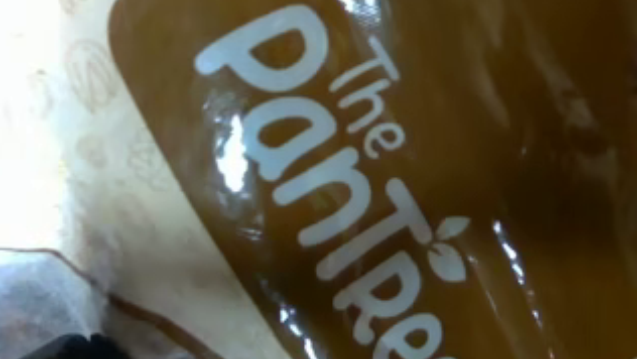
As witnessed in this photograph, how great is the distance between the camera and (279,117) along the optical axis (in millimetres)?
78

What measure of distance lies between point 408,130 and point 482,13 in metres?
0.02

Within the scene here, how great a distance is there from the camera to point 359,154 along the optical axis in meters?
0.08

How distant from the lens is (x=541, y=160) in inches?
3.04

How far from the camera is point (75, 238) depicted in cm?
9.3

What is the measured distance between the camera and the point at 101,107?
3.30 inches

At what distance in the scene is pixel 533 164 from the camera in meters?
0.08

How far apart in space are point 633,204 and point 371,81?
0.04 meters

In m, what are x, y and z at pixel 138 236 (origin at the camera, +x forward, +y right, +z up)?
(0.088, -0.022, -0.007)

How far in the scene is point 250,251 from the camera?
0.272ft

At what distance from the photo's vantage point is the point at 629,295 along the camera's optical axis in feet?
0.27

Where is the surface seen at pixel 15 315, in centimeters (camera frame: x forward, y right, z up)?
(10.7, -4.5, -2.0)

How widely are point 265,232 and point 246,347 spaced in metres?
0.02

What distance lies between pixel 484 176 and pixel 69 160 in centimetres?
5.3

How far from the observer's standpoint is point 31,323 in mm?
106

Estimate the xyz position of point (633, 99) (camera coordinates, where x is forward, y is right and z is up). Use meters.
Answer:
(0.076, 0.039, 0.010)

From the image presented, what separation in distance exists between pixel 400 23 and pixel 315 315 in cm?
3.8
